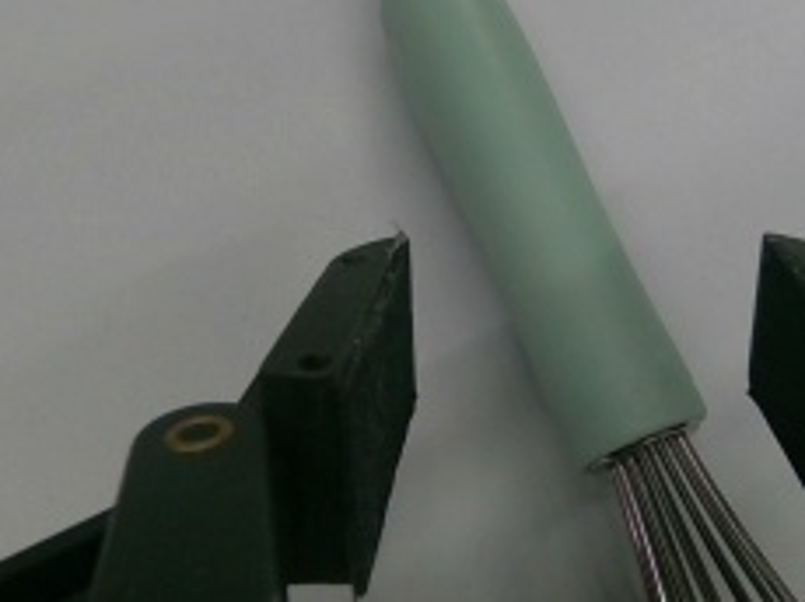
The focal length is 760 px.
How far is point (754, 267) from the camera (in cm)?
14.5
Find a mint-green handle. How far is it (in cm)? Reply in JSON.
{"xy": [596, 344], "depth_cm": 11.2}
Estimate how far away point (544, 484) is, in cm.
12.9
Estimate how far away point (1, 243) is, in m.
0.140
